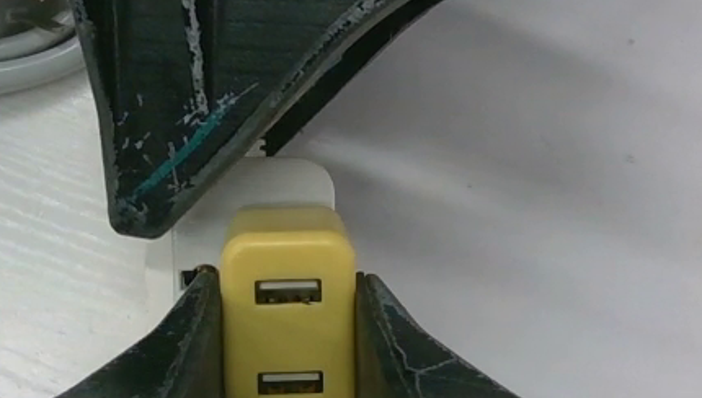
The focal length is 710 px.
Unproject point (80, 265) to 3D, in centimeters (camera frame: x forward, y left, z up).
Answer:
(21.2, 8.4, -2.0)

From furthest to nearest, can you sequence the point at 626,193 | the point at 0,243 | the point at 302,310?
the point at 626,193 > the point at 0,243 > the point at 302,310

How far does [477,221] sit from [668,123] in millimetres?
83

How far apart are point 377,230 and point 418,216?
15 millimetres

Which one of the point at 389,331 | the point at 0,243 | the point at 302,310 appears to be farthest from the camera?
the point at 0,243

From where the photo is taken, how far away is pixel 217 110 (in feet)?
0.442

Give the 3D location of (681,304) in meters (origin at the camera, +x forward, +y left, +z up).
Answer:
(0.260, -0.117, -0.038)

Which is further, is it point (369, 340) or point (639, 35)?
point (639, 35)

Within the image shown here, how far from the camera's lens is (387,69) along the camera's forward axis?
24.2cm

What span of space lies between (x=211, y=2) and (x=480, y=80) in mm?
141

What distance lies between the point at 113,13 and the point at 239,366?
0.233ft

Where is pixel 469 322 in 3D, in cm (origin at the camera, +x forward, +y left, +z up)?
(24.0, -3.9, -4.1)

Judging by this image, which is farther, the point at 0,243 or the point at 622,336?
the point at 622,336

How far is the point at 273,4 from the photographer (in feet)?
0.411

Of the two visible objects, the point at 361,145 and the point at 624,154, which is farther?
the point at 624,154

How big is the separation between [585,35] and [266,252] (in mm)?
179

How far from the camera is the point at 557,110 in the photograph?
0.255 metres

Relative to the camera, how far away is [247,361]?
5.19 inches

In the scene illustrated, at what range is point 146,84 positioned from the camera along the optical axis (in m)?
0.136

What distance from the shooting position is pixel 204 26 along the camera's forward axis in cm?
12.9

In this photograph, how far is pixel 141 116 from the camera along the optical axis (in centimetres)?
13.8

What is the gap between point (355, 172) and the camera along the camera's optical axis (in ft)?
0.773

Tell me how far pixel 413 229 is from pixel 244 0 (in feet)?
0.419
